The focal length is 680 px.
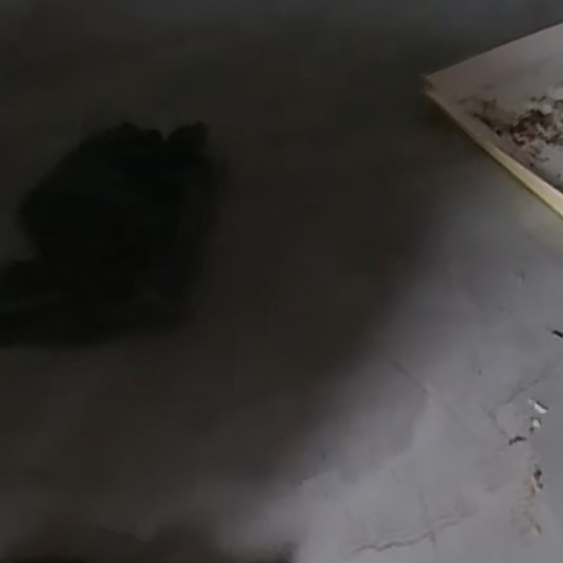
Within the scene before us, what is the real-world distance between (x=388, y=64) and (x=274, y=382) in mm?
750

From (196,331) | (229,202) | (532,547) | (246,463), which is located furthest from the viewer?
(229,202)

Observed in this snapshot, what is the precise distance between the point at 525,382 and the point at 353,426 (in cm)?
14.1

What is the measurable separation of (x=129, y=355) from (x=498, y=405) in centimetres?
29.2

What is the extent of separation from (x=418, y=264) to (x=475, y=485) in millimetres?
200

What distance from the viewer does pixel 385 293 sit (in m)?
0.586

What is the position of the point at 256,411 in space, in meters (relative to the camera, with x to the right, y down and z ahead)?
(-0.019, 0.099, 0.524)

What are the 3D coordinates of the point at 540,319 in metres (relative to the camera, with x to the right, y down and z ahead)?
(0.217, 0.032, 0.565)

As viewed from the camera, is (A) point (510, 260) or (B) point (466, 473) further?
(A) point (510, 260)

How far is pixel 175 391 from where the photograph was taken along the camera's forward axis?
53.6cm

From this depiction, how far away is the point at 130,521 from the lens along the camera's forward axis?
0.477 meters

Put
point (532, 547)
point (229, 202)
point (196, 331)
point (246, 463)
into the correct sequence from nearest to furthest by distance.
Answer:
point (532, 547)
point (246, 463)
point (196, 331)
point (229, 202)

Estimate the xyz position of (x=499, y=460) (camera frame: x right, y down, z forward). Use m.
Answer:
(0.160, 0.131, 0.496)

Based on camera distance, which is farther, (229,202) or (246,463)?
(229,202)

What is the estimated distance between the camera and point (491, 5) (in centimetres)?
101.2

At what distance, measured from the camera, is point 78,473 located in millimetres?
502

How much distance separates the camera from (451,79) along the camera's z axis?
2.366 feet

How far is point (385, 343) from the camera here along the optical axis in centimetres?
56.0

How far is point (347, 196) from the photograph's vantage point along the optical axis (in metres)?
0.643

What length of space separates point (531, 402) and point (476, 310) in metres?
0.092

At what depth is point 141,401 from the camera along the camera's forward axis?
53.2 centimetres

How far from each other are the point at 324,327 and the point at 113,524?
0.711ft

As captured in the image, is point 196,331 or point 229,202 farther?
point 229,202
